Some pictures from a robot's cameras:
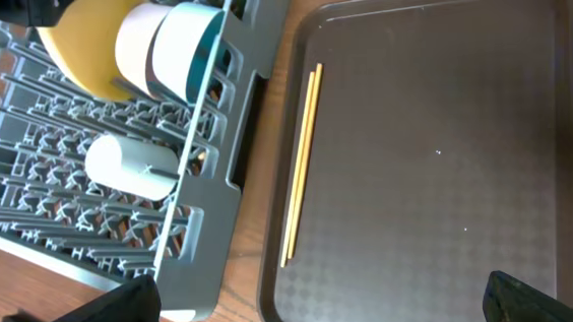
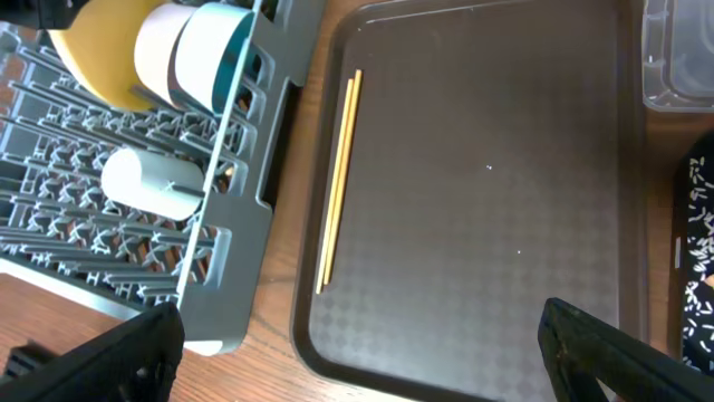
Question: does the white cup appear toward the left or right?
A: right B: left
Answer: B

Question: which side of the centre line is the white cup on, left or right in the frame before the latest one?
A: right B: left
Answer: B

